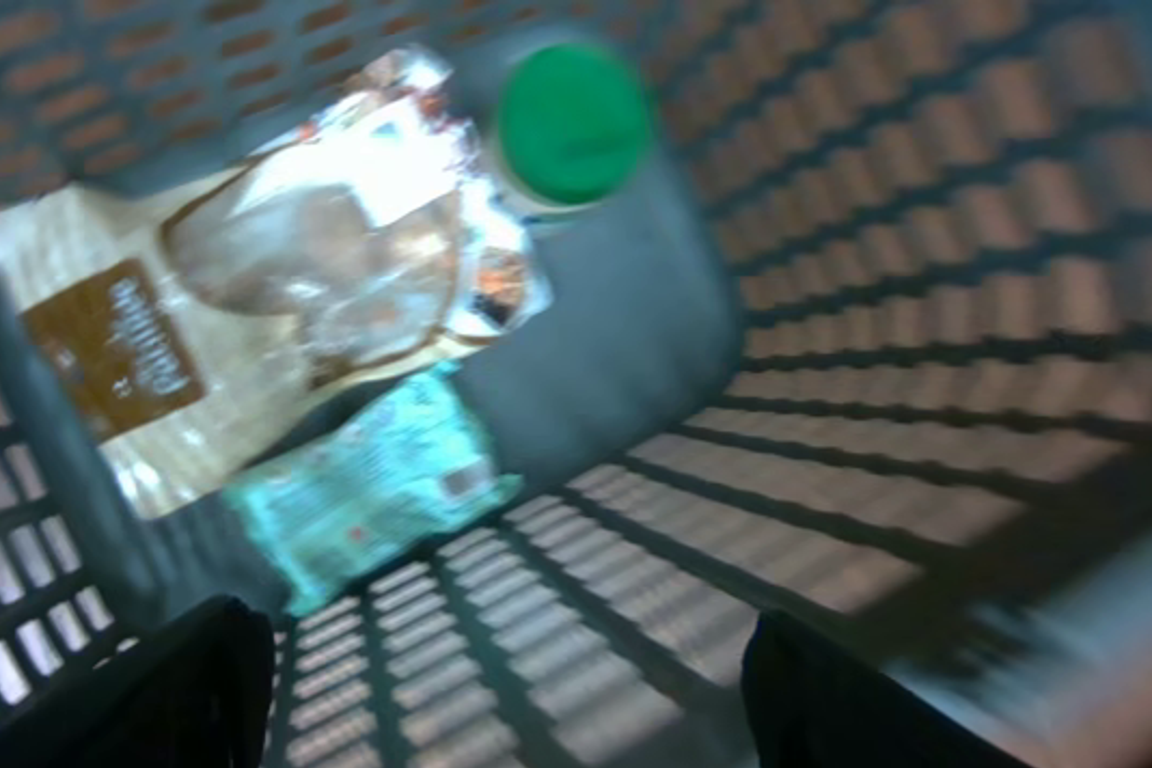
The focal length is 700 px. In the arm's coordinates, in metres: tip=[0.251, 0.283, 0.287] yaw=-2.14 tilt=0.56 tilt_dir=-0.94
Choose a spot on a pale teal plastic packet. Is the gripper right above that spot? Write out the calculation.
Pale teal plastic packet: pixel (391, 484)
Going straight down, the gripper lands at: (382, 491)
Error right in the image ≈ 0.005 m
Error up in the image ≈ 0.003 m
Image right, in the arm's axes = (cos(yaw), sin(yaw)) = (cos(-2.14), sin(-2.14)) = (-0.539, -0.842)
Image up, in the arm's axes = (-sin(yaw), cos(yaw)) = (0.842, -0.539)
Move = error right · image right + error up · image up = 0.005 · (-0.539, -0.842) + 0.003 · (0.842, -0.539) = (0.000, -0.006) m
New position = tip + move = (0.251, 0.283) + (0.000, -0.006) = (0.251, 0.277) m
Distance to move = √(0.000² + (-0.006)²) = 0.006 m
Lined up (within 0.02 m)? 0.006 < 0.02, so yes
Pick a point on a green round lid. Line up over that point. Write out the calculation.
Green round lid: pixel (572, 108)
Going straight down, the gripper lands at: (382, 491)
Error right in the image ≈ 0.075 m
Error up in the image ≈ 0.169 m
Image right, in the arm's axes = (cos(yaw), sin(yaw)) = (cos(-2.14), sin(-2.14)) = (-0.539, -0.842)
Image up, in the arm's axes = (-sin(yaw), cos(yaw)) = (0.842, -0.539)
Move = error right · image right + error up · image up = 0.075 · (-0.539, -0.842) + 0.169 · (0.842, -0.539) = (0.102, -0.154) m
New position = tip + move = (0.251, 0.283) + (0.102, -0.154) = (0.353, 0.129) m
Distance to move = √(0.102² + (-0.154)²) = 0.185 m
Lined up before moving (within 0.02 m)? 0.185 ≥ 0.02, so no
